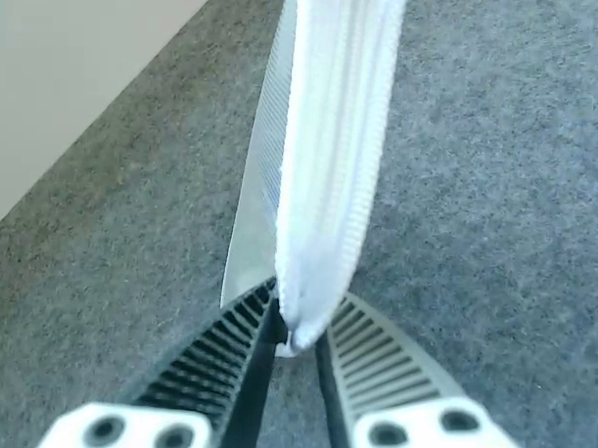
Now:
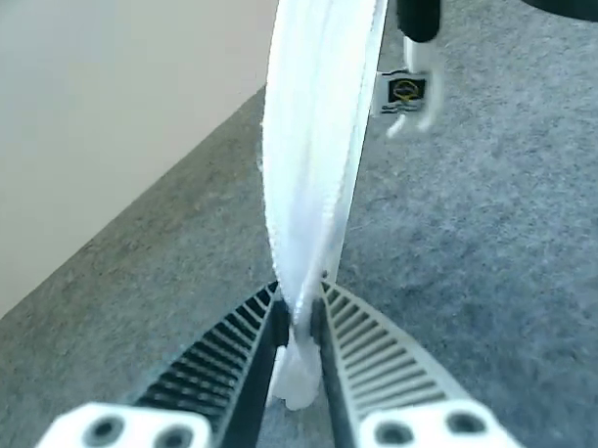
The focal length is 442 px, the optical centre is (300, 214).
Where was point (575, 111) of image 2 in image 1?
[512, 69]
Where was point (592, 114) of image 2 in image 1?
[528, 73]
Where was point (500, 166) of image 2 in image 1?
[439, 132]
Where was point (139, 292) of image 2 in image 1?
[66, 282]
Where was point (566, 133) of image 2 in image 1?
[502, 94]
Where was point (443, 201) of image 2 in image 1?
[383, 171]
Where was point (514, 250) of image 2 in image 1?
[455, 226]
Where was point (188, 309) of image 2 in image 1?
[123, 300]
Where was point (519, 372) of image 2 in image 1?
[462, 353]
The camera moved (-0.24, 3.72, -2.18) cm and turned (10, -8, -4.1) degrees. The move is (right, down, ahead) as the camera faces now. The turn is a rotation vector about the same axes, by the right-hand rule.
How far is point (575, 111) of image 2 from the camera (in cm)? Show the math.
Match in image 1: (512, 69)
Lens distortion: small
Without the rotation = (512, 69) rotated by (-10, 8, 4.1) degrees = (591, 161)
Shift in y = 161 − 111 = 50 px
Pixels from centre = 161 − 214 = -53 px
Depth = (focal length × move down − pixels from centre × move ahead) / shift = (442 × 3.72 − (-53) × (-2.18)) / 50 = (1644.24 − 115.54) / 50 = 1528.7 / 50 = 30.6 cm
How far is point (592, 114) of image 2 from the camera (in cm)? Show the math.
Match in image 1: (528, 73)
Lens distortion: small
Without the rotation = (528, 73) rotated by (-10, 8, 4.1) degrees = (610, 165)
Shift in y = 165 − 114 = 51 px
Pixels from centre = 165 − 214 = -49 px
Depth = (focal length × move down − pixels from centre × move ahead) / shift = (442 × 3.72 − (-49) × (-2.18)) / 51 = (1644.24 − 106.82) / 51 = 1537.42 / 51 = 30.1 cm
